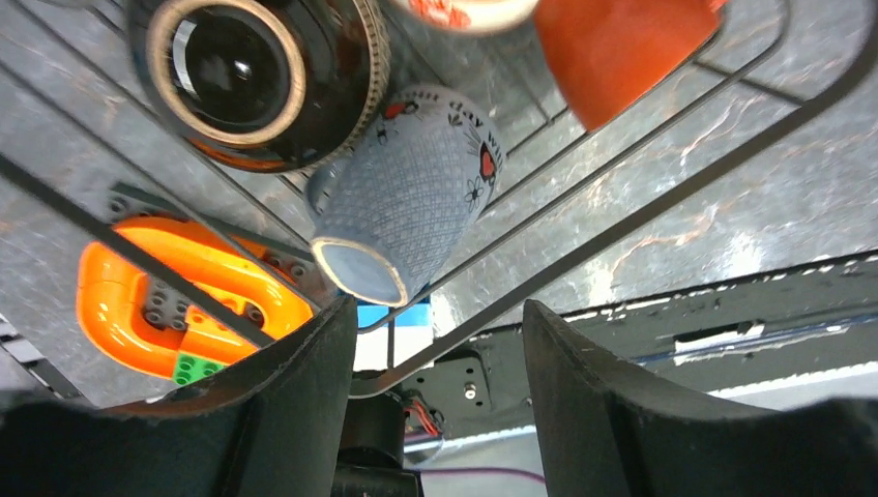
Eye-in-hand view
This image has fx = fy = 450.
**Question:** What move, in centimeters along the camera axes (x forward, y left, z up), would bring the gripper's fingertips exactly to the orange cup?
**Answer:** 1.7, -6.6, 9.6

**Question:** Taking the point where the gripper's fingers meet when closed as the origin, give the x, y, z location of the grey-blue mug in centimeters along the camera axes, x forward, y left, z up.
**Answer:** 2.6, 1.7, 3.8

